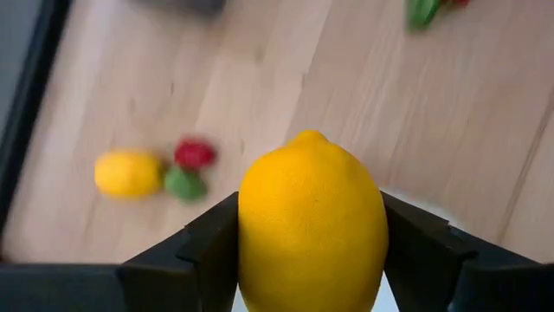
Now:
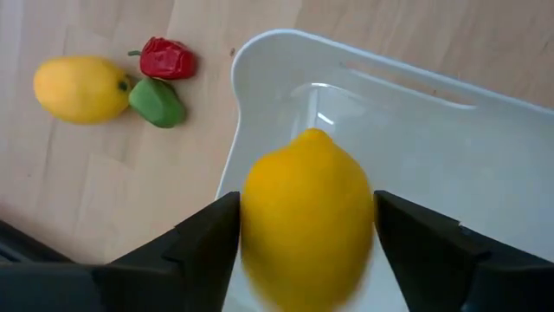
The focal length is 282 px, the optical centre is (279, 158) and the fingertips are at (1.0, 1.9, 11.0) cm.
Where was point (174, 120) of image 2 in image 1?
[196, 194]
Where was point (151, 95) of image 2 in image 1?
[181, 179]
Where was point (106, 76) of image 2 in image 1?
[148, 165]
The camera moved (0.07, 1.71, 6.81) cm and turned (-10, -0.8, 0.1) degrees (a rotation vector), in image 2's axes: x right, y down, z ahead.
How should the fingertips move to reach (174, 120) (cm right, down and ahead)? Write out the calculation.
Match in image 1: (196, 194)
Lens distortion: small
Corrected for the turn = (196, 194) rotated by (10, 0.8, -0.1) degrees = (201, 145)
Shift in x = 201 - 174 = 27 px
Pixels from centre = 201 - 279 = -78 px
Depth = (focal length * move right - pixels from centre * move ahead) / shift = (282 * 0.07 - (-78) * 6.81) / 27 = (19.74 - (-531.18)) / 27 = 550.92 / 27 = 20.4 cm
Right of the camera = (x - centre x) * depth / focal length = (174 - 279) * 20.4 / 282 = -7.6 cm
Down from the camera = (y - centre y) * depth / focal length = (120 - 158) * 20.4 / 282 = -2.7 cm
From the fingertips = (right, down, depth) - fingertips = (-7.6, -2.7, 20.4) - (1.0, 1.9, 11.0) = (-8.6, -4.6, 9.4) cm
Would closing now pinch that exact spot? no
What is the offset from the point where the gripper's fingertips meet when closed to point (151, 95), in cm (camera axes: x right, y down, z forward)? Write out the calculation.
Match in image 1: (181, 179)
Lens distortion: small
Corrected for the turn = (181, 179) rotated by (10, 0.8, -0.1) degrees = (185, 130)
Shift in y = 130 - 95 = 35 px
Pixels from centre = 130 - 158 = -28 px
Depth = (focal length * move down - pixels from centre * move ahead) / shift = (282 * 1.71 - (-28) * 6.81) / 35 = (482.22 - (-190.68)) / 35 = 672.9 / 35 = 19.2 cm
Right of the camera = (x - centre x) * depth / focal length = (151 - 279) * 19.2 / 282 = -8.7 cm
Down from the camera = (y - centre y) * depth / focal length = (95 - 158) * 19.2 / 282 = -4.3 cm
From the fingertips = (right, down, depth) - fingertips = (-8.7, -4.3, 19.2) - (1.0, 1.9, 11.0) = (-9.7, -6.2, 8.2) cm
Would closing now pinch that exact spot? no
